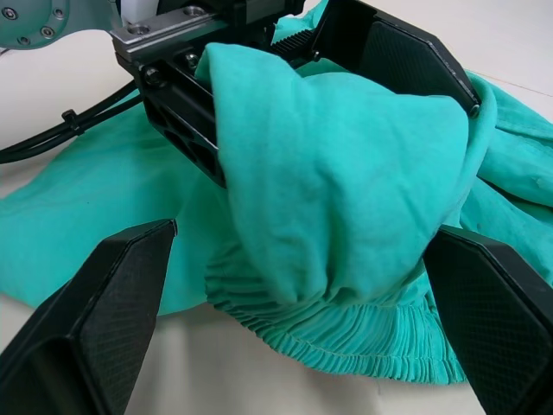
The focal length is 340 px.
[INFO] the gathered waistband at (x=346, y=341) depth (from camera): 12.0 cm.
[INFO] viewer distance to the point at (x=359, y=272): 7.6 cm.
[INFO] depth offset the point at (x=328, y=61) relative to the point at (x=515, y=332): 10.4 cm.
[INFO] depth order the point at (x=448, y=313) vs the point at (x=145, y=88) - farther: The point at (x=145, y=88).
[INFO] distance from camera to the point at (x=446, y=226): 8.9 cm.
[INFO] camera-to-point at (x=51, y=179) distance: 18.3 cm.
